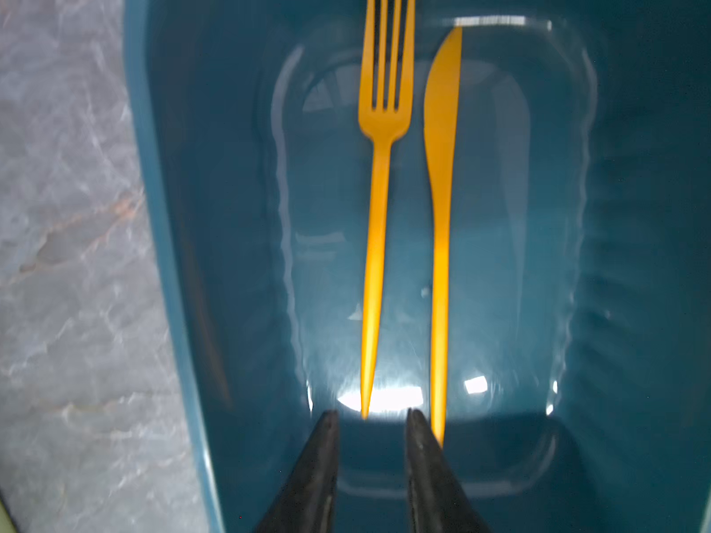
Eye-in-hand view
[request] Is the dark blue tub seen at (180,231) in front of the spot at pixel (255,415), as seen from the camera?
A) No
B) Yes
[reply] B) Yes
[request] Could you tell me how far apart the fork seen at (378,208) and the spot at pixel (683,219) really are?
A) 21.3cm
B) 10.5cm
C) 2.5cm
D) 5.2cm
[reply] B) 10.5cm
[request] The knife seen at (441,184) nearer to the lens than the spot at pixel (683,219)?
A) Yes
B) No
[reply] B) No
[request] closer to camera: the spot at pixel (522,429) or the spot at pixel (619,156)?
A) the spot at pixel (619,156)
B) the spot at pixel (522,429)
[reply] A) the spot at pixel (619,156)
